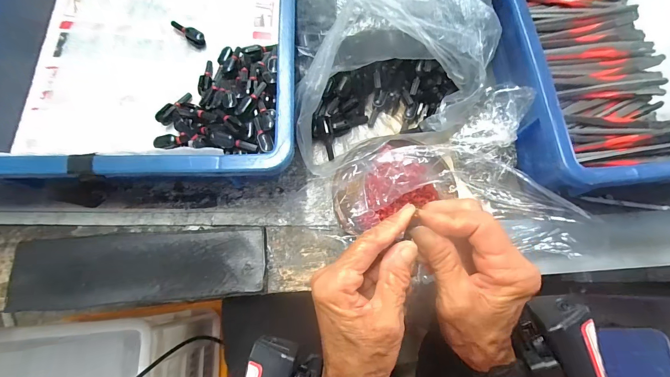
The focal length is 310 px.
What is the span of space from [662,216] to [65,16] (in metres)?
0.66

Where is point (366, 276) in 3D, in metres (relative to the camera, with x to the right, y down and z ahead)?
(0.022, 0.062, 0.220)

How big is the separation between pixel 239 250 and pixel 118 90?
0.719ft

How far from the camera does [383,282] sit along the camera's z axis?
0.20m

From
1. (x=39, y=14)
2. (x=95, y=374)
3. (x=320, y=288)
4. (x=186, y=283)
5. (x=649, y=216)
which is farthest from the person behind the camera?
(x=95, y=374)

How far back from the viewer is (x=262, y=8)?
367 mm

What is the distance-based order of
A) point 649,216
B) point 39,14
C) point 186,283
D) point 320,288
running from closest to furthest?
point 320,288 → point 186,283 → point 649,216 → point 39,14

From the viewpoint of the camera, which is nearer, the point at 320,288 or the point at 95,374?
the point at 320,288

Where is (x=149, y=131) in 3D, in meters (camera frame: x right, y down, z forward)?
(-0.184, -0.056, 0.308)

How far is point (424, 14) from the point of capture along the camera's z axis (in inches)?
10.29

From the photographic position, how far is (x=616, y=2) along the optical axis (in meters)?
0.30

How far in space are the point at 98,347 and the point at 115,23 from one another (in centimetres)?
42.8

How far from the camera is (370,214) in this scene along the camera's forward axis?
282mm

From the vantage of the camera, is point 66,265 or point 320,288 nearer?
point 320,288

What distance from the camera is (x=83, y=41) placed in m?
0.34

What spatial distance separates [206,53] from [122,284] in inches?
9.79

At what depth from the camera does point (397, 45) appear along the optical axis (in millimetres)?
306

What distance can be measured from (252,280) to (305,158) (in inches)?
4.67

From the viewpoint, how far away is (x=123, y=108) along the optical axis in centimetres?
31.9

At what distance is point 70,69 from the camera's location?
0.33m

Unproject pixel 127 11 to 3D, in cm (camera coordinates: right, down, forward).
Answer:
(-23.4, -19.9, 35.1)

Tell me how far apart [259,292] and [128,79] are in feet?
0.88

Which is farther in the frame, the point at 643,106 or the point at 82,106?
the point at 82,106
